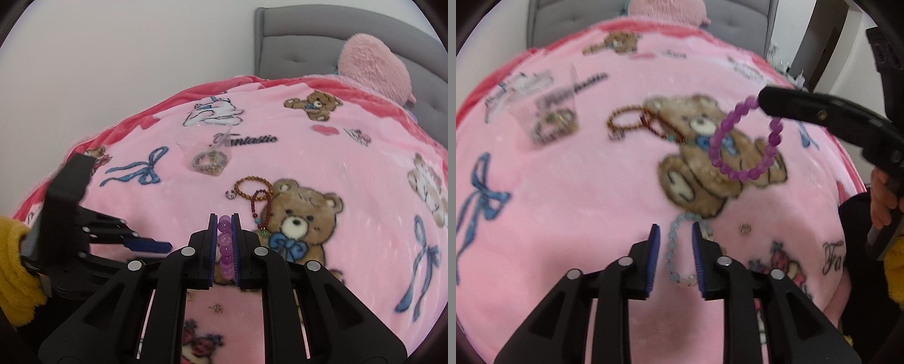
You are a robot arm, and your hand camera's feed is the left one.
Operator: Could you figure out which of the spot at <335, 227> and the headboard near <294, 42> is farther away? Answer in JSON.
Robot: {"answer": "headboard near <294, 42>"}
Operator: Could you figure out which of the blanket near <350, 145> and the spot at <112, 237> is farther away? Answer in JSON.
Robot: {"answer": "blanket near <350, 145>"}
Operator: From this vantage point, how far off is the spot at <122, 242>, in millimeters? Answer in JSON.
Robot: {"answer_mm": 169}
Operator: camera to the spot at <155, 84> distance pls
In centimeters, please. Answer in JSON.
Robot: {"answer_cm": 74.3}
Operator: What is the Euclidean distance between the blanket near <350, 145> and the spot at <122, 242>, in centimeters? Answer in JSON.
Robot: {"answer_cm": 50.3}
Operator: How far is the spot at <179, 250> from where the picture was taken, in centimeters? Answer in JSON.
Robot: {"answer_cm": 7.9}
